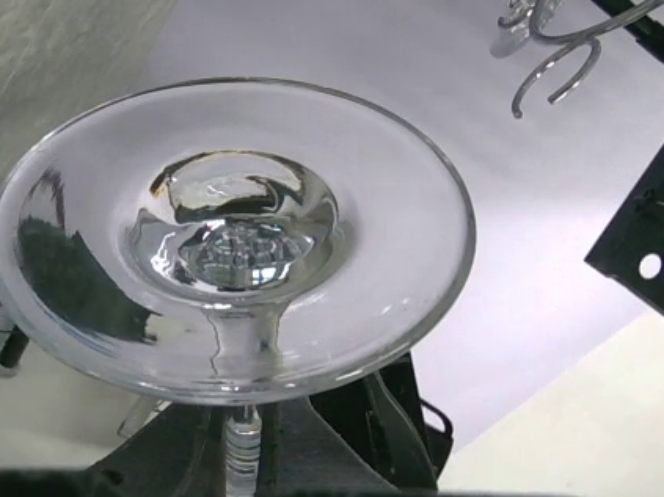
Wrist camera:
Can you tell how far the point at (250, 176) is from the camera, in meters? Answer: about 0.14 m
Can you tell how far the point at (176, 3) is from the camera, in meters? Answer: about 0.75 m
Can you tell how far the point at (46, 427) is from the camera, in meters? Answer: about 1.16 m
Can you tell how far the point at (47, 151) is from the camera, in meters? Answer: about 0.13 m
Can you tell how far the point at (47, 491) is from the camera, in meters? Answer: about 0.03 m
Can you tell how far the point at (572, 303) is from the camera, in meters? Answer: about 1.01 m
